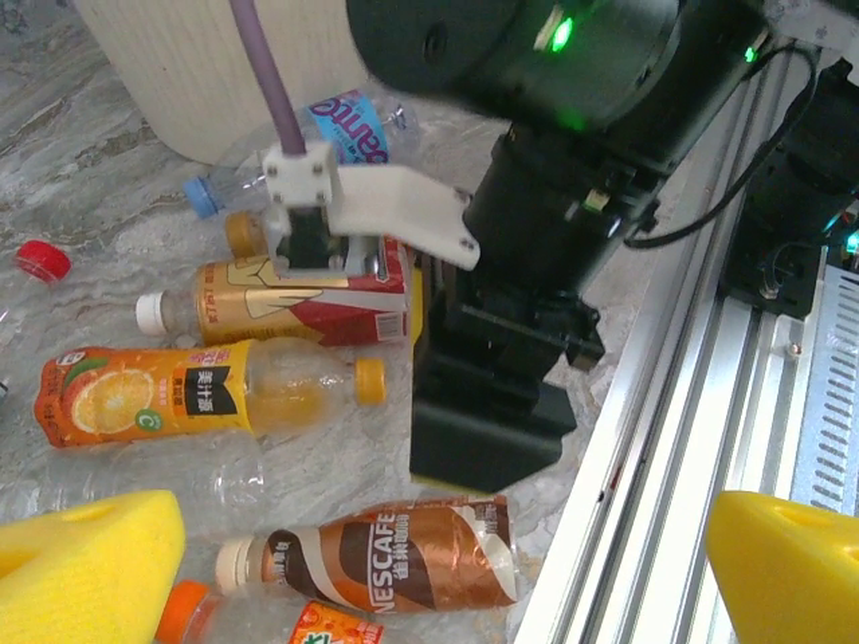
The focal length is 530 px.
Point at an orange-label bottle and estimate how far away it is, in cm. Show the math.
Pixel: (99, 395)
Edges: (37, 398), (245, 390)
Size in pixels = √((245 - 37)² + (398 - 390)²) = 208 px
Physical size ≈ 12.3 cm
Distance from the camera = focal length · physical size / size in pixels = 530 · 12.3 / 208 = 31.3 cm
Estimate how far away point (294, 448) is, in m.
0.350
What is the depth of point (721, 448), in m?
0.361
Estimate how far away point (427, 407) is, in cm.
17.7
